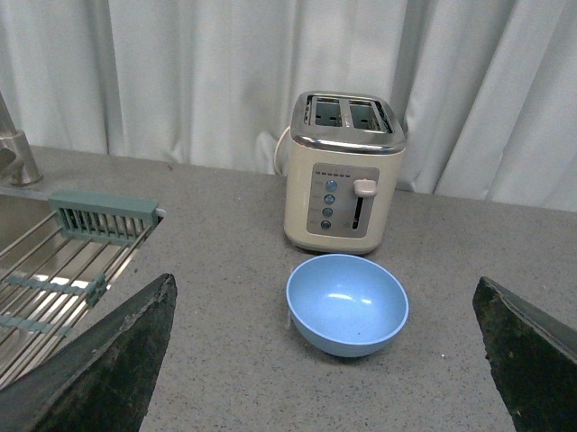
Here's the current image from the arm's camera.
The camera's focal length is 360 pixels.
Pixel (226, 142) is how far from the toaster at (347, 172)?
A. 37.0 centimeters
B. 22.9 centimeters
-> A
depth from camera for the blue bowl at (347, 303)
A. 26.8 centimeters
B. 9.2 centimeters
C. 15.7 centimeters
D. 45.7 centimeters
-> D
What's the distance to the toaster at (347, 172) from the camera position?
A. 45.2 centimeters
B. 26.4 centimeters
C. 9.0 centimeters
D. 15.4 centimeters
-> A
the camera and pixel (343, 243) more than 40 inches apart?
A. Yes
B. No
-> B
